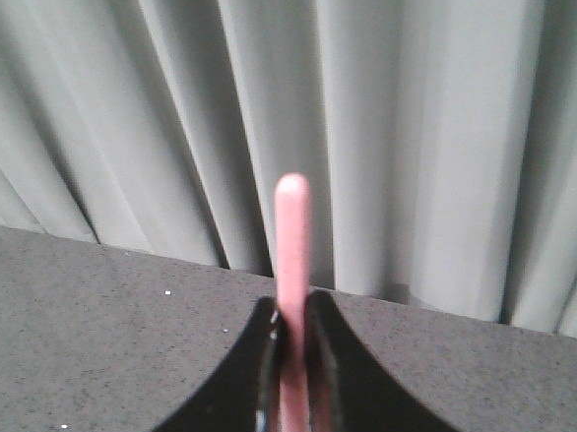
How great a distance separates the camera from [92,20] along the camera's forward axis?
47.0 centimetres

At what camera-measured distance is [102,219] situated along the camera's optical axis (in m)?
0.689

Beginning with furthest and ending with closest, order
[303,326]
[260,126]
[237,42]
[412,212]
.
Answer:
1. [412,212]
2. [260,126]
3. [237,42]
4. [303,326]

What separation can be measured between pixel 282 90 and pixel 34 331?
16.36 inches

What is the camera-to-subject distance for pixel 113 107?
52.6 cm

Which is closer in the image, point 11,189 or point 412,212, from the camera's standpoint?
point 412,212

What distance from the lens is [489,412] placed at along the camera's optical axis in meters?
0.452

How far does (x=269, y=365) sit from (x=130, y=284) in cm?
59.6

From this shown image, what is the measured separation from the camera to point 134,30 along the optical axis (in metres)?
0.486

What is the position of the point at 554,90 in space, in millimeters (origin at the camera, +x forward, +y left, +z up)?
(390, -215, 102)

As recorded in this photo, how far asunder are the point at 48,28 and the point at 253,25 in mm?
219

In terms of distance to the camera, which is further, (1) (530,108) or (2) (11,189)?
(2) (11,189)

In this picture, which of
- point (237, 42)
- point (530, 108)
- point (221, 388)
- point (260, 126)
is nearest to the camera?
point (221, 388)

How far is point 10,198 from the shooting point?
71.6 cm

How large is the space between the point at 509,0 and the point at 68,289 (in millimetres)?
595

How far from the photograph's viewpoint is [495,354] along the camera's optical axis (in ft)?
1.633

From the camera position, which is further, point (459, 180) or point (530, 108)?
point (459, 180)

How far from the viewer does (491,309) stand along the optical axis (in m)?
0.527

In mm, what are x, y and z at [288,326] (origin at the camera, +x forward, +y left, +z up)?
(107, 0, -24)

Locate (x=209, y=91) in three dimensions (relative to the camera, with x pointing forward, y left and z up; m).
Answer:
(0.503, 0.083, 0.130)

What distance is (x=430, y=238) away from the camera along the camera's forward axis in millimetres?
520

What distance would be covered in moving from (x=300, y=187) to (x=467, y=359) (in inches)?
18.18

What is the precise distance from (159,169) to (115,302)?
0.181 meters
